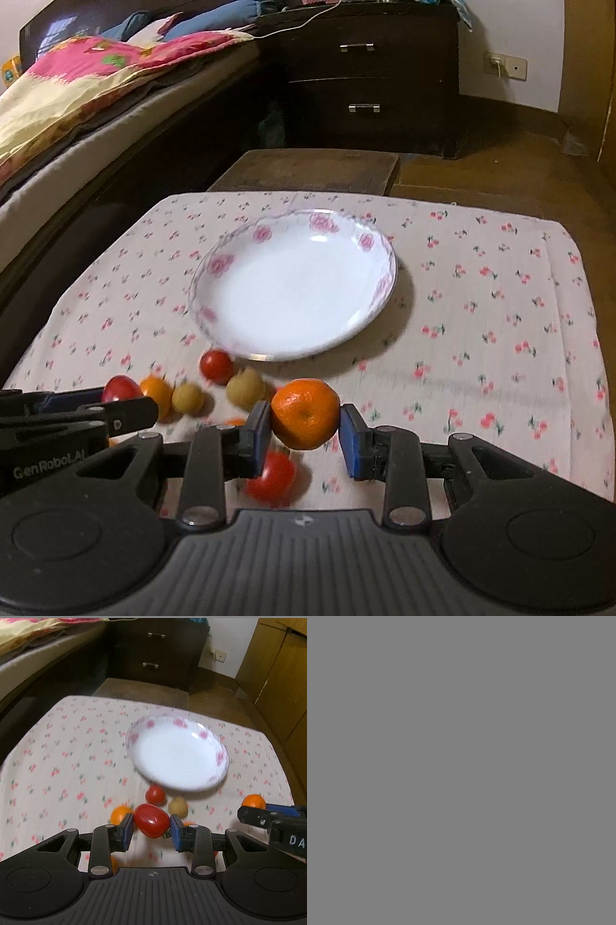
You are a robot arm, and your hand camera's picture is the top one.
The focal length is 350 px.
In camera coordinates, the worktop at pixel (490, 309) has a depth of 28.3 cm.
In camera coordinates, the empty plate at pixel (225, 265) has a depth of 35.0 cm.
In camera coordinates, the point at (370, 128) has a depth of 98.4 cm.
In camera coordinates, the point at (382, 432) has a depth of 10.0 cm.
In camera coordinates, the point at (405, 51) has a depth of 75.4 cm.
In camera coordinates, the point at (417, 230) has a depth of 36.3 cm.
